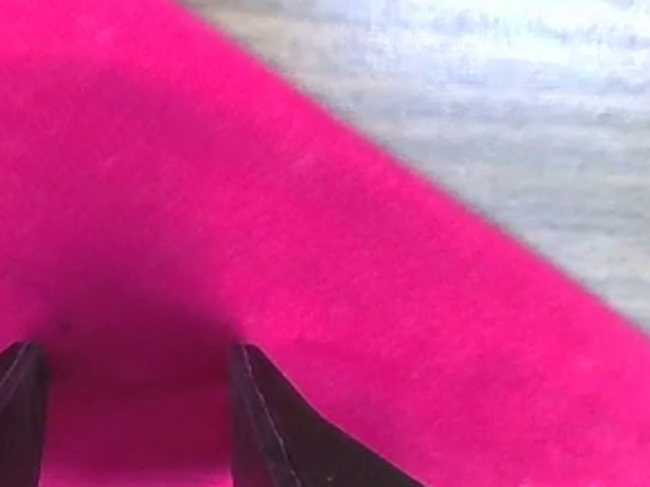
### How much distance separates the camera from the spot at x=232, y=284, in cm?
15.0 cm

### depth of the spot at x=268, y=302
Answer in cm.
15.3 cm

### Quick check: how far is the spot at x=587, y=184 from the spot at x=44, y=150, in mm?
92 mm

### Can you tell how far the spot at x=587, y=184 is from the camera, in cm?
16.1 cm

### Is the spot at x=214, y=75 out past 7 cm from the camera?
yep

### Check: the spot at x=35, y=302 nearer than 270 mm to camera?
yep

